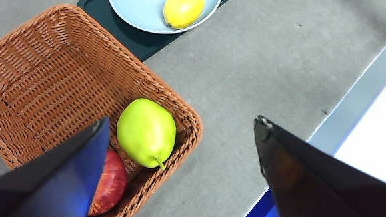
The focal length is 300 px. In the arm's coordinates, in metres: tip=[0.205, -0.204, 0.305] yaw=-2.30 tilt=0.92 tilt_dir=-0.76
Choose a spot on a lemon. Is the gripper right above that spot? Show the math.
Lemon: pixel (185, 6)
Spot straight below the gripper: (175, 211)
Gap right in the picture ~ 0.013 m
Gap up in the picture ~ 0.284 m
Picture right, in the arm's axes = (cos(yaw), sin(yaw)) = (cos(-2.30), sin(-2.30)) = (-0.666, -0.746)
Picture up, in the arm's axes = (-sin(yaw), cos(yaw)) = (0.746, -0.666)
Move = gap right * picture right + gap up * picture up = 0.013 * (-0.666, -0.746) + 0.284 * (0.746, -0.666) = (0.203, -0.199) m
New position = tip + move = (0.205, -0.204) + (0.203, -0.199) = (0.408, -0.403) m
Length of the move = sqrt(0.203**2 + (-0.199)**2) = 0.284 m
Lined up (within 0.02 m)? 0.284 >= 0.02, so no
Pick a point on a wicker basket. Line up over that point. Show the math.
Wicker basket: pixel (38, 65)
Spot straight below the gripper: (175, 211)
Gap right in the picture ~ -0.209 m
Gap up in the picture ~ 0.199 m
Picture right, in the arm's axes = (cos(yaw), sin(yaw)) = (cos(-2.30), sin(-2.30)) = (-0.666, -0.746)
Picture up, in the arm's axes = (-sin(yaw), cos(yaw)) = (0.746, -0.666)
Move = gap right * picture right + gap up * picture up = -0.209 * (-0.666, -0.746) + 0.199 * (0.746, -0.666) = (0.288, 0.023) m
New position = tip + move = (0.205, -0.204) + (0.288, 0.023) = (0.493, -0.181) m
Length of the move = sqrt(0.288**2 + 0.023**2) = 0.289 m
Already lined up (within 0.02 m)? 0.289 >= 0.02, so no
